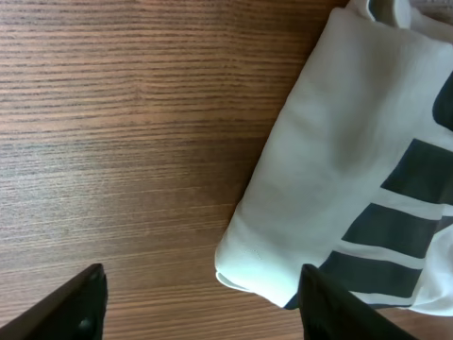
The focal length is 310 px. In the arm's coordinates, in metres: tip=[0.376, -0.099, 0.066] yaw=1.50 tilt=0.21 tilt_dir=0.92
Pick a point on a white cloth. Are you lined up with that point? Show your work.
White cloth: at (300, 218)
Where the gripper would land: (177, 155)
Error right in the image: about 0.058 m
Error up in the image: about -0.023 m
Image right, in the arm's axes = (cos(yaw), sin(yaw)) = (cos(1.50), sin(1.50)) = (0.071, 0.997)
Image up, in the arm's axes = (-sin(yaw), cos(yaw)) = (-0.997, 0.071)
Move = error right * image right + error up * image up = 0.058 * (0.071, 0.997) + (-0.023) * (-0.997, 0.071) = (0.027, 0.056) m
Target = tip + move = (0.376, -0.099) + (0.027, 0.056) = (0.403, -0.043) m
Length of the move = sqrt(0.027^2 + 0.056^2) = 0.062 m
Lined up (within 0.02 m)? 0.062 >= 0.02, so no
